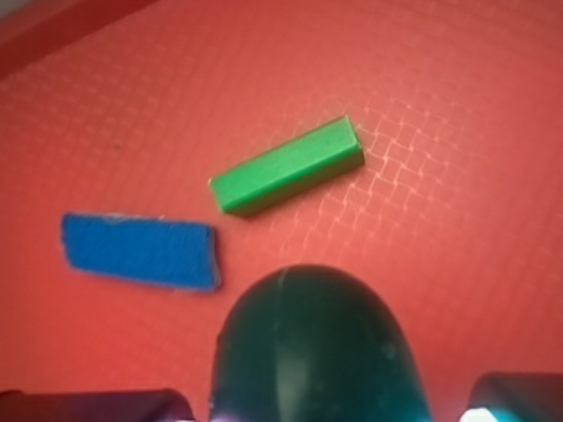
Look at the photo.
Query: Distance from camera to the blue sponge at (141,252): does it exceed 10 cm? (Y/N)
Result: Y
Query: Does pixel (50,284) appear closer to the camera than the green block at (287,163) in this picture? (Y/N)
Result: N
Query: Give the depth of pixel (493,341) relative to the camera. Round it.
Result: 20 cm
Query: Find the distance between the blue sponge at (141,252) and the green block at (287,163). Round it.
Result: 8 cm
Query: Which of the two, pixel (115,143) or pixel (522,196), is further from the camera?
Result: Pixel (115,143)
